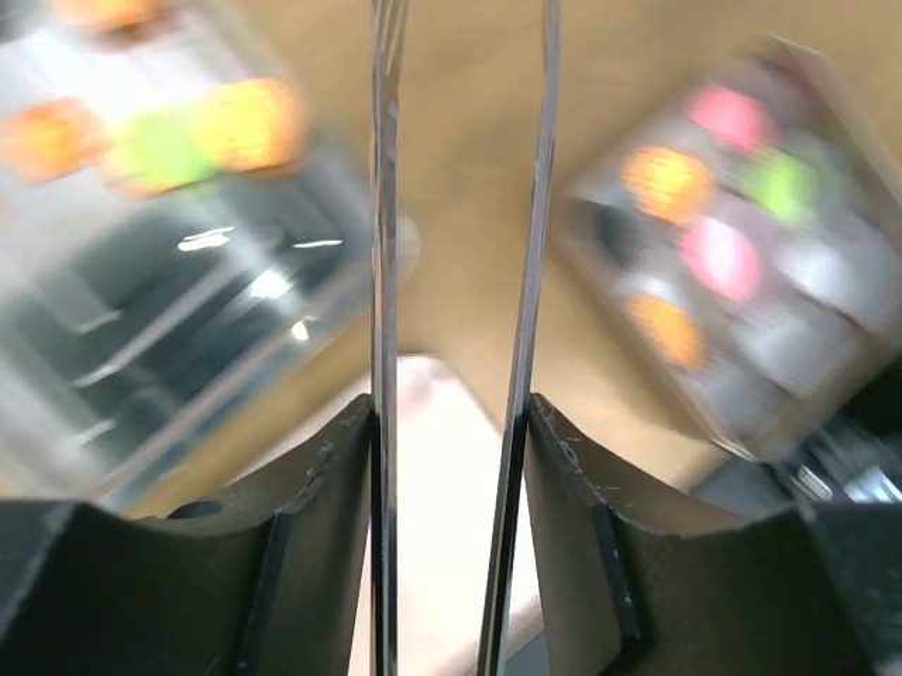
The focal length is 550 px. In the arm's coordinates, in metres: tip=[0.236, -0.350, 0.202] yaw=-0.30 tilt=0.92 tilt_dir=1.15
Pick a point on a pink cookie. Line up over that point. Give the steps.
Pink cookie: at (734, 119)
Going straight down, the gripper lands at: (403, 380)
Gap right in the picture ≈ 0.219 m
Gap up in the picture ≈ 0.172 m
Picture right, in the arm's axes = (cos(yaw), sin(yaw)) = (cos(-0.30), sin(-0.30)) = (0.955, -0.296)
Picture up, in the arm's axes = (-sin(yaw), cos(yaw)) = (0.296, 0.955)
Move = gap right × picture right + gap up × picture up = 0.219 × (0.955, -0.296) + 0.172 × (0.296, 0.955) = (0.260, 0.099) m
Target = tip + move = (0.236, -0.350) + (0.260, 0.099) = (0.496, -0.251) m
Distance to move = √(0.260² + 0.099²) = 0.278 m
Lined up before moving (within 0.02 m)? 0.278 ≥ 0.02, so no
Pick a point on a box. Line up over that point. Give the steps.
Box: at (734, 235)
Going straight down, the gripper lands at: (403, 380)
Gap right in the picture ≈ 0.217 m
Gap up in the picture ≈ 0.093 m
Picture right, in the arm's axes = (cos(yaw), sin(yaw)) = (cos(-0.30), sin(-0.30)) = (0.955, -0.296)
Picture up, in the arm's axes = (-sin(yaw), cos(yaw)) = (0.296, 0.955)
Move = gap right × picture right + gap up × picture up = 0.217 × (0.955, -0.296) + 0.093 × (0.296, 0.955) = (0.235, 0.025) m
Target = tip + move = (0.236, -0.350) + (0.235, 0.025) = (0.471, -0.325) m
Distance to move = √(0.235² + 0.025²) = 0.236 m
Lined up before moving (within 0.02 m)? 0.236 ≥ 0.02, so no
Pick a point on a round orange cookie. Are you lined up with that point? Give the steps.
Round orange cookie: at (251, 126)
Going straight down, the gripper lands at: (403, 380)
Gap right in the picture ≈ -0.088 m
Gap up in the picture ≈ 0.146 m
Picture right, in the arm's axes = (cos(yaw), sin(yaw)) = (cos(-0.30), sin(-0.30)) = (0.955, -0.296)
Picture up, in the arm's axes = (-sin(yaw), cos(yaw)) = (0.296, 0.955)
Move = gap right × picture right + gap up × picture up = -0.088 × (0.955, -0.296) + 0.146 × (0.296, 0.955) = (-0.041, 0.165) m
Target = tip + move = (0.236, -0.350) + (-0.041, 0.165) = (0.195, -0.185) m
Distance to move = √((-0.041)² + 0.165²) = 0.170 m
Lined up (within 0.02 m)? 0.170 ≥ 0.02, so no
